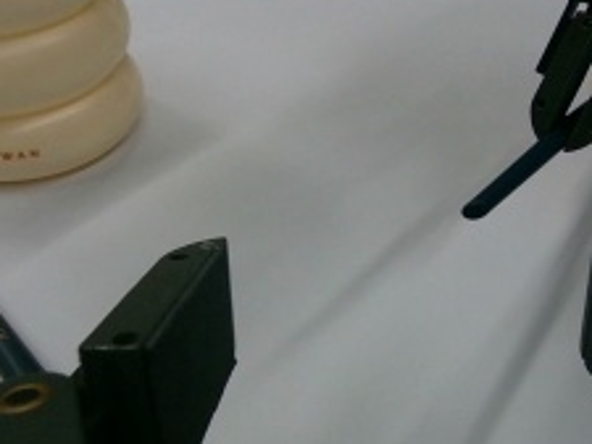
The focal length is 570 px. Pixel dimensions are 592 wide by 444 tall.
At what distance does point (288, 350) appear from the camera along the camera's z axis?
0.650 feet

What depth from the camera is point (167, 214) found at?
9.77 inches

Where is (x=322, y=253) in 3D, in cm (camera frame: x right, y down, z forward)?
(1.1, 1.3, 23.1)

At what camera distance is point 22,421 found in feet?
0.21

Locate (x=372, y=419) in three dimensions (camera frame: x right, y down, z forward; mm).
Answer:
(24, 63, 178)

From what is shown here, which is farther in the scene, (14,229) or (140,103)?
(140,103)

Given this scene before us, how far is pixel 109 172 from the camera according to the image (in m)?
0.27

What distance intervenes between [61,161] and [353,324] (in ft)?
0.47

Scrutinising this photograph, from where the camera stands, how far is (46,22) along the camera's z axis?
0.726 feet

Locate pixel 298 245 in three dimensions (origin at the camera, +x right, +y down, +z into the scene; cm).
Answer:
(0.2, 1.0, 23.5)

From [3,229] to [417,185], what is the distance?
17.4cm

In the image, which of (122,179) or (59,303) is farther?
(122,179)

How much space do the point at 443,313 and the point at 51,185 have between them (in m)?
0.18

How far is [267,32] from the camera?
1.219 ft

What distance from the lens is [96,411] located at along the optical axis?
7.1 centimetres

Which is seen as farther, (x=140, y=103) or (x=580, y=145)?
(x=140, y=103)

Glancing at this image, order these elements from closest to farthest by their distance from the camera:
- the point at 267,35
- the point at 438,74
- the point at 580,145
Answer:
the point at 580,145 < the point at 438,74 < the point at 267,35

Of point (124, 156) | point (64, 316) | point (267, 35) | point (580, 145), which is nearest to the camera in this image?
point (580, 145)

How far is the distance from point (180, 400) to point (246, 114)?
0.786 ft

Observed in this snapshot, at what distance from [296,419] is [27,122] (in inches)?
6.20

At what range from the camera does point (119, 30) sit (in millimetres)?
254

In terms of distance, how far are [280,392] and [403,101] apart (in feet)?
0.62

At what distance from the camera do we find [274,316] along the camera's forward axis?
8.22 inches
